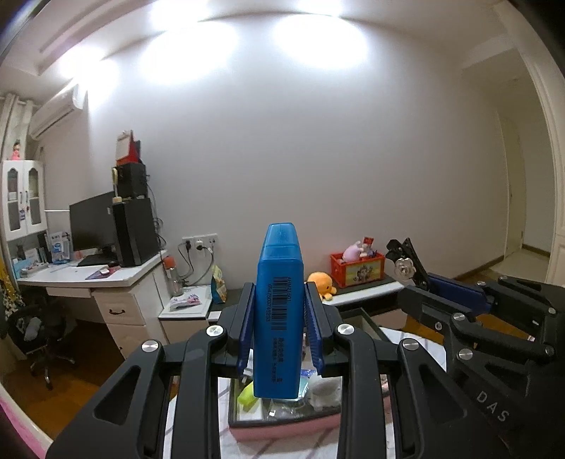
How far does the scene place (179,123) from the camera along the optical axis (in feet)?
3.951

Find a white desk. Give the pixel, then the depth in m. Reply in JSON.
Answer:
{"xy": [106, 279], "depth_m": 0.821}

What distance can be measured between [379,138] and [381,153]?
0.376ft

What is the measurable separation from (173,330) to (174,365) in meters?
1.228

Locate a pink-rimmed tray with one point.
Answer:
(283, 427)

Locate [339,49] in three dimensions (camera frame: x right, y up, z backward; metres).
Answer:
(0.479, 1.405, -1.182)

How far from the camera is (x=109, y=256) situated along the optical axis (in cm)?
114.3

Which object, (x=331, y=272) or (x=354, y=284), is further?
(x=331, y=272)

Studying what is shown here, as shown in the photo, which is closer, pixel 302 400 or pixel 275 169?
pixel 302 400

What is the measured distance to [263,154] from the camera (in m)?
1.297

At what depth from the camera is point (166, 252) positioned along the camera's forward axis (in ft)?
4.255

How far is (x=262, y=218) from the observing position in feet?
4.488

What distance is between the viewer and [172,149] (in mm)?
1232

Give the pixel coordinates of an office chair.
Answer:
(35, 332)

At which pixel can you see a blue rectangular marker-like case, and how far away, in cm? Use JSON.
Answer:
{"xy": [279, 254], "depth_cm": 11.8}

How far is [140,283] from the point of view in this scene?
931mm

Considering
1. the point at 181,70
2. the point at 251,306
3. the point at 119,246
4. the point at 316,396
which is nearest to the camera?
the point at 251,306

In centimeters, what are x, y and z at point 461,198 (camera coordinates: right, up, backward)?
(175.7, 32.7, -150.4)

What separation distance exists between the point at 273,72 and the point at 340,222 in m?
1.146

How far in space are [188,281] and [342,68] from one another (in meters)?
1.906

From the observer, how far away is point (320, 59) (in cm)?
119.5
